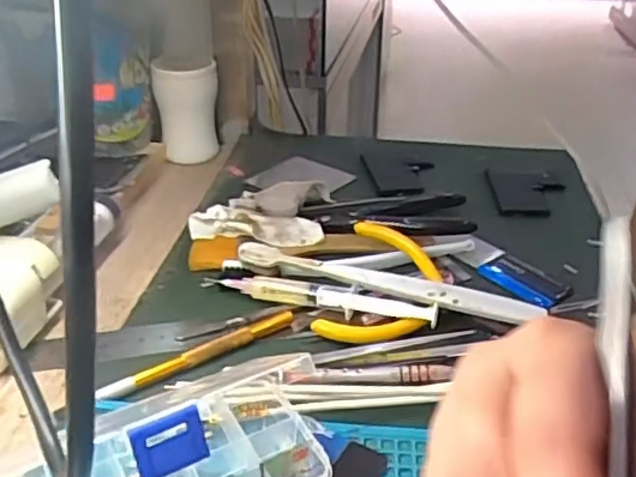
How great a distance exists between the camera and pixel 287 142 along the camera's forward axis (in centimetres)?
62.4

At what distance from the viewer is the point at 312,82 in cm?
127.7

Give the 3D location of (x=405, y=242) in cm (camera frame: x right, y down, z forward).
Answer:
(5.5, 0.3, 42.8)

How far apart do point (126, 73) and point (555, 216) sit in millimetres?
348

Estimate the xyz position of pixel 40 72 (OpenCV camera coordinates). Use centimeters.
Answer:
(-22.2, -13.3, 53.6)

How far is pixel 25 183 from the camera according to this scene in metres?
0.354

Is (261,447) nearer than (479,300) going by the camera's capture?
Yes

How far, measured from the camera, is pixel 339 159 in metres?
0.581

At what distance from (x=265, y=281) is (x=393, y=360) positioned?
9.3 cm

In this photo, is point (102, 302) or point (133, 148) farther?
point (133, 148)

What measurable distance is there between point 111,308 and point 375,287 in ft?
0.528

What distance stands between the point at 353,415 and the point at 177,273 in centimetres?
17.0

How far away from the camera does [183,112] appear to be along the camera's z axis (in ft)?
1.831

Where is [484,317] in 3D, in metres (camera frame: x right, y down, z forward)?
(0.094, 0.045, 0.380)

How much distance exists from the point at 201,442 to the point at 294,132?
1.457 ft

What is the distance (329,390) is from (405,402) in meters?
0.038

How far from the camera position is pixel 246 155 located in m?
0.606

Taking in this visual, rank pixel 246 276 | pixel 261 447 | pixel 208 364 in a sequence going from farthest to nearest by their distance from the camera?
pixel 246 276
pixel 208 364
pixel 261 447

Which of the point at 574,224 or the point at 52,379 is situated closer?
the point at 52,379

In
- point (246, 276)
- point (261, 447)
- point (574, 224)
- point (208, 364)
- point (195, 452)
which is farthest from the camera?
point (574, 224)

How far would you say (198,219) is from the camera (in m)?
0.460

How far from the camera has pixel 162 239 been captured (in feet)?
1.573

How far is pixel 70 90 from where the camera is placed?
0.099 m
